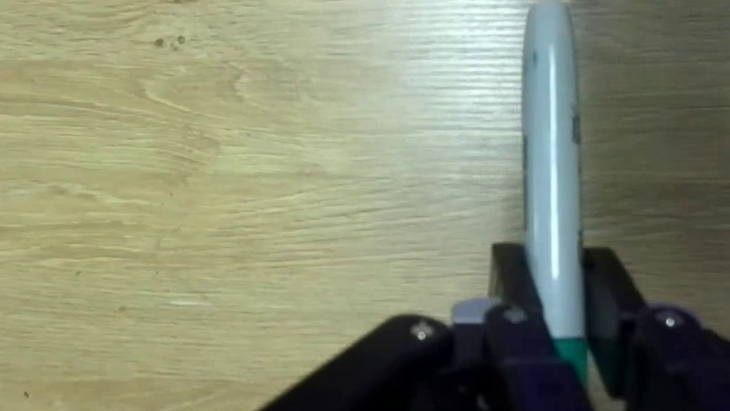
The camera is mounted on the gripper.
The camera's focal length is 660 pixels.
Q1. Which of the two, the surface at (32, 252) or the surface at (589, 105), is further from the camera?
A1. surface at (32, 252)

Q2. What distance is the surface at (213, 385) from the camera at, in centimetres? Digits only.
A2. 32.9

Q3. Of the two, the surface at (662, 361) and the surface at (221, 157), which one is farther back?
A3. surface at (221, 157)

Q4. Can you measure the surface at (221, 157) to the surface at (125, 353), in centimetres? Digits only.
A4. 10.9

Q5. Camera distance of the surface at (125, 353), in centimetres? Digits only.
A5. 33.8

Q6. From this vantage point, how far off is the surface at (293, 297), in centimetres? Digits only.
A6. 32.4

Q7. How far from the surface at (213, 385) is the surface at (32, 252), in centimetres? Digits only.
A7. 11.6

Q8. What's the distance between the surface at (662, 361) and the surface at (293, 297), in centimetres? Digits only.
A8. 23.4

